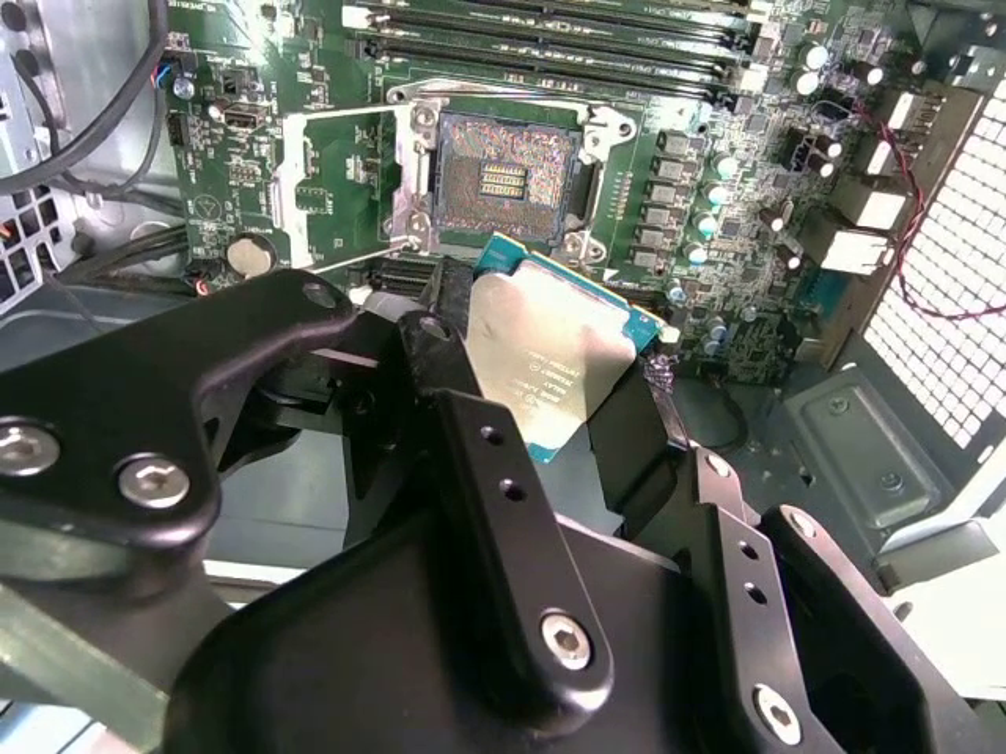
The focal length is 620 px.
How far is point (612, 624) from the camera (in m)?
0.076
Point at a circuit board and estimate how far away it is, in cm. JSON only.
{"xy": [357, 140], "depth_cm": 26.3}
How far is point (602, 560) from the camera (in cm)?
8.5
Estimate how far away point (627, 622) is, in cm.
7.7
